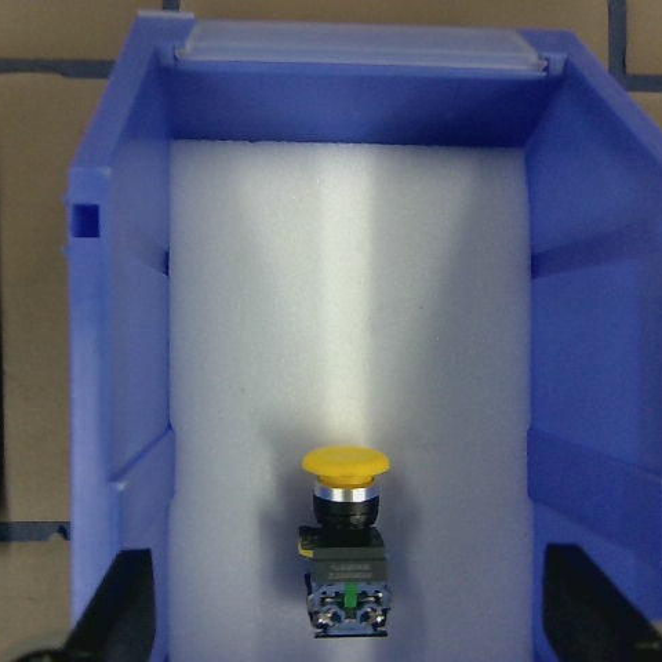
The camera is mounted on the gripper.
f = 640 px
Straight-line distance, gripper fingertips to the yellow-capped push-button at (345, 468)? Roughly is fine. Approximately 12 centimetres.
